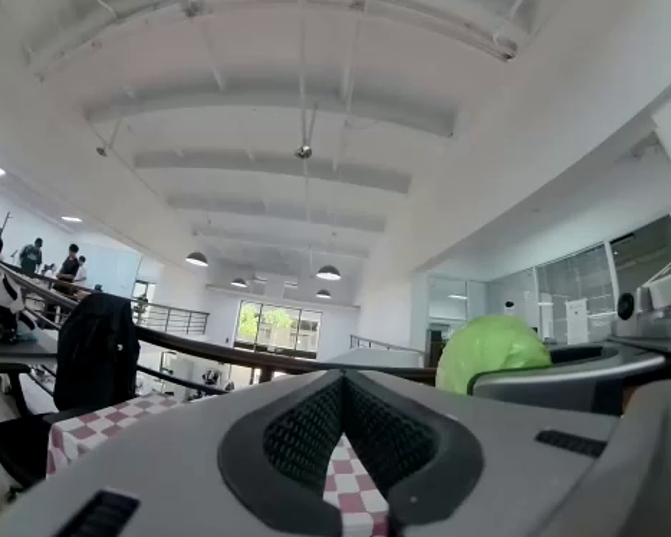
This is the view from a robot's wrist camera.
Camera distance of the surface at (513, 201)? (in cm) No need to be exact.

133 centimeters

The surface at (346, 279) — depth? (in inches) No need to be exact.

262 inches

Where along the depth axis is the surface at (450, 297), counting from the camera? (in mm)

3993 millimeters

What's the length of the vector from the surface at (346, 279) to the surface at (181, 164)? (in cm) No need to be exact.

515 centimeters

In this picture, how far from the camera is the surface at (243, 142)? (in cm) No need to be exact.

311 centimeters

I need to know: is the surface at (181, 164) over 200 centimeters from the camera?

yes

